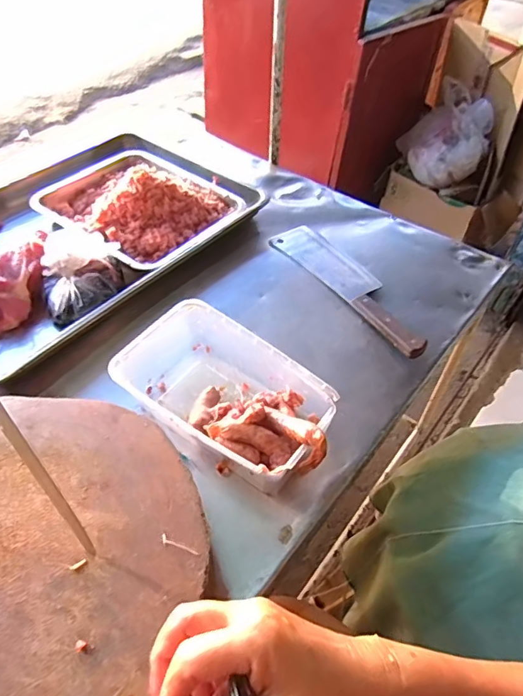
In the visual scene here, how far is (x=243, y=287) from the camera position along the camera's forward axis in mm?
800

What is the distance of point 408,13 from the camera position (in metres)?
1.549

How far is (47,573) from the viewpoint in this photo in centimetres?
41.3

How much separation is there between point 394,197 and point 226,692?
1798mm

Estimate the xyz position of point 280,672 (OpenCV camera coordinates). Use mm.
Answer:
(11, 178, 260)

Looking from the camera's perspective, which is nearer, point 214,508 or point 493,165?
point 214,508

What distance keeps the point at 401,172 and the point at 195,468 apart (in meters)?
1.510

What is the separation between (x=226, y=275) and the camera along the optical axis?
827mm

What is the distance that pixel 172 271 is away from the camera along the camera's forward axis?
31.50 inches

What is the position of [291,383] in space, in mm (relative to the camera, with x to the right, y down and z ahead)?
(40, 47, 624)

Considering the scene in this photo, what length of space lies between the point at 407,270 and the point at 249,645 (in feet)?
2.319

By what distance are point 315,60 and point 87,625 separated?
1.596 m

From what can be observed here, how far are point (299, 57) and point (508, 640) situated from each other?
159.0 centimetres

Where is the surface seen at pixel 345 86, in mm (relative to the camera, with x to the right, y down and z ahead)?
(256, -782, 1516)

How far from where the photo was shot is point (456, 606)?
0.562 metres

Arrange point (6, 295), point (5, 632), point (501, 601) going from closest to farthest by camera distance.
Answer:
point (5, 632) → point (501, 601) → point (6, 295)

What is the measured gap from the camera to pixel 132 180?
0.849 m

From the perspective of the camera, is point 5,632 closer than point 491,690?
No

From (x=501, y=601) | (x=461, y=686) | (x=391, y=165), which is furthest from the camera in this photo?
(x=391, y=165)

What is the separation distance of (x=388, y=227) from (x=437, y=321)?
244mm

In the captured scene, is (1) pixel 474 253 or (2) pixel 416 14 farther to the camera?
(2) pixel 416 14

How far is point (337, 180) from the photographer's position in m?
1.746

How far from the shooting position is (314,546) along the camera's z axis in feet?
4.098
